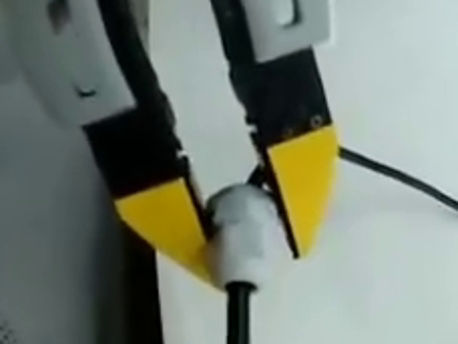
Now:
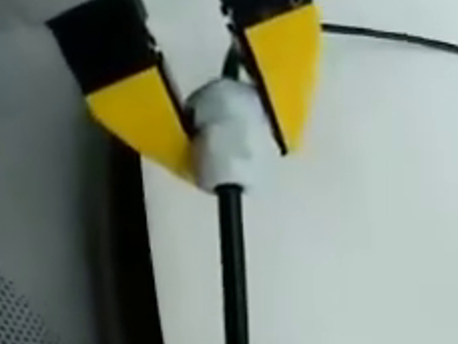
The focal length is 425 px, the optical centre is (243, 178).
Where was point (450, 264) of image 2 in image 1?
[450, 336]
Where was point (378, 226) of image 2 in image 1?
[381, 299]
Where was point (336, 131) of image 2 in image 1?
[344, 206]
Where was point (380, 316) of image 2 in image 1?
out of view
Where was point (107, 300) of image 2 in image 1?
out of view
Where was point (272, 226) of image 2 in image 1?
[278, 298]
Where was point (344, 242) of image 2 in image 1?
[348, 315]
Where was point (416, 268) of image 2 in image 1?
[417, 340]
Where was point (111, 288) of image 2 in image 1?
out of view
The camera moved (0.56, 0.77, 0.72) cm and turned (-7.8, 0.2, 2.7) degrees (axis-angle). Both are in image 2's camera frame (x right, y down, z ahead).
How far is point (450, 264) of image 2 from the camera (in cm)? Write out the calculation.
Same point in image 1: (450, 336)
Lens distortion: too large to triangulate
Depth ≈ 22.4 cm
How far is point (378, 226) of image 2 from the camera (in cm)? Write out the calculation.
Same point in image 1: (381, 299)
Lens distortion: too large to triangulate
Depth ≈ 23.0 cm
